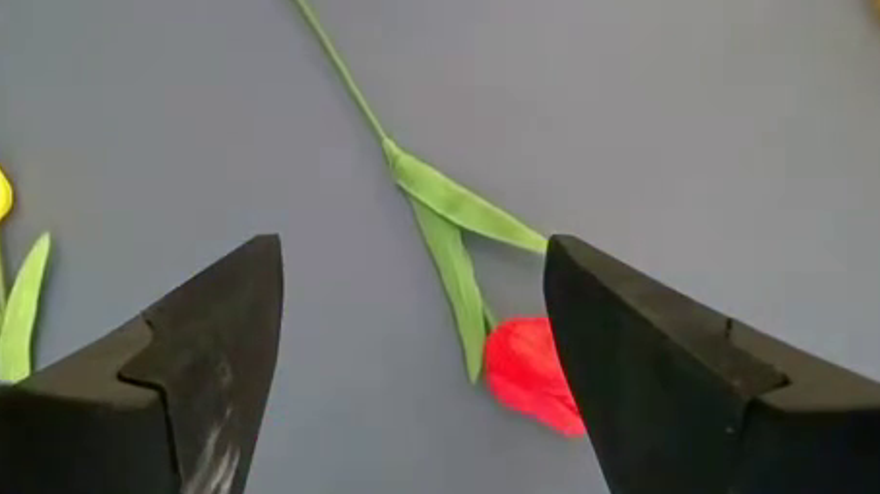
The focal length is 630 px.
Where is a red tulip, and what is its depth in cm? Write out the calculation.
Location: (530, 374)
Edge pixels: (507, 320), (542, 423)
Apparent span = √((542 - 507)² + (423 - 320)²) = 109 px
Physical span ≈ 3.9 cm
Distance from the camera = focal length · physical span / apparent span = 630 · 3.9 / 109 = 22.5 cm
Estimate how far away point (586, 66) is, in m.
0.292
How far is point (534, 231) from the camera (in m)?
0.276
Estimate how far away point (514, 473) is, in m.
0.249
